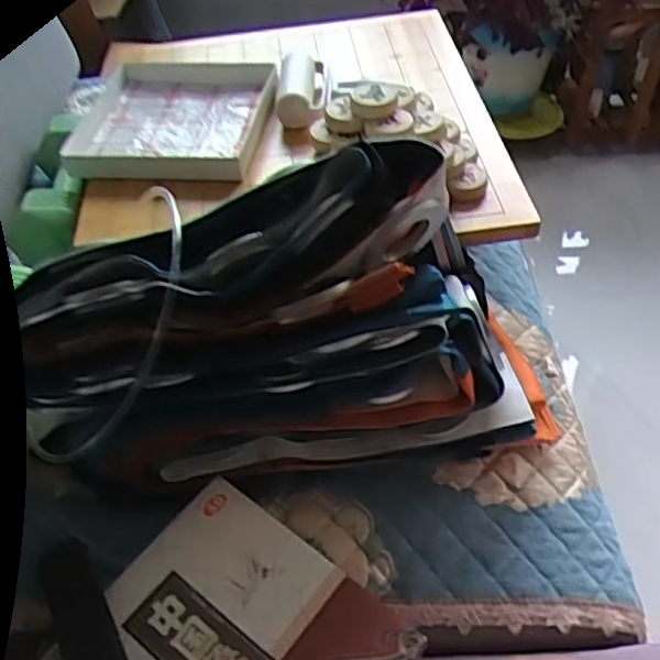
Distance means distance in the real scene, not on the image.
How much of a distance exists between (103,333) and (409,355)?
223mm

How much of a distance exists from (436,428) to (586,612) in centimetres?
18.2

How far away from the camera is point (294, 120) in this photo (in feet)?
2.537

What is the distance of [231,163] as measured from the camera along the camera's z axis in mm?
708

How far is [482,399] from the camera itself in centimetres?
56.3

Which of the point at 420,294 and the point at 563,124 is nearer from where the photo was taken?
the point at 420,294

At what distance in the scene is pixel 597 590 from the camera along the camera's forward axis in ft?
1.830

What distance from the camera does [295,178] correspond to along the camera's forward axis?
0.510 metres

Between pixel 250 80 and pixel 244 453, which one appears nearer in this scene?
pixel 244 453

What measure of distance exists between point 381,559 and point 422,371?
6.05 inches

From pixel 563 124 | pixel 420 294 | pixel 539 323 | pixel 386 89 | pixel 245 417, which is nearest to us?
pixel 420 294

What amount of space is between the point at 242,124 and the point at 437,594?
53.0 cm

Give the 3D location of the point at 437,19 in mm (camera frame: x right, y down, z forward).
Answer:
(140, -405, 913)

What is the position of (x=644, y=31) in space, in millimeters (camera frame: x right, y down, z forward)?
(712, -677, 1590)

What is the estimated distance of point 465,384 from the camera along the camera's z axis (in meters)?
0.540

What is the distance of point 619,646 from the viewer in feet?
1.786

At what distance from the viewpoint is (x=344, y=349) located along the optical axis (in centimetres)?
50.4

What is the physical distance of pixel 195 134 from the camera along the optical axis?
30.77 inches

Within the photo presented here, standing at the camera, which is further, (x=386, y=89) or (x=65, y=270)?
(x=386, y=89)

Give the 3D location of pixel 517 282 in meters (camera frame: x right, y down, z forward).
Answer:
(0.214, -0.054, 0.798)

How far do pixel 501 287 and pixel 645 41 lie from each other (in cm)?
115.7

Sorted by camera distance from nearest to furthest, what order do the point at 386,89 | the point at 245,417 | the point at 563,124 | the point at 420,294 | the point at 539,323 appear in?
the point at 420,294 → the point at 245,417 → the point at 386,89 → the point at 539,323 → the point at 563,124

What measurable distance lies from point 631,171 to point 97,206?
1481 mm
